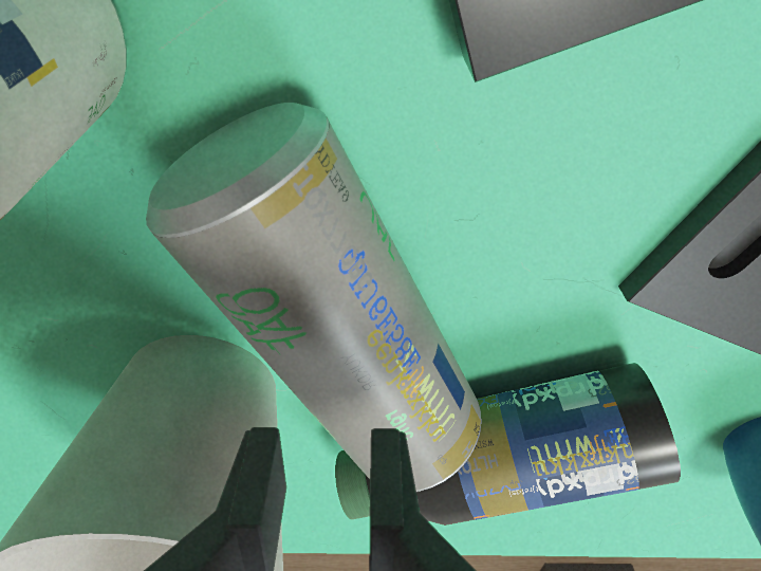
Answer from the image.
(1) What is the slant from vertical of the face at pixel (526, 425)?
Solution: 13 deg
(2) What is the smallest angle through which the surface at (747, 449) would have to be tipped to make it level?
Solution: 77 deg
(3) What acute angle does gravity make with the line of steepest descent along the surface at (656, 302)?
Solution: 90 deg
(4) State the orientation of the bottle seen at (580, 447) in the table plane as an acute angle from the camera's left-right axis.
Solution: 19 deg
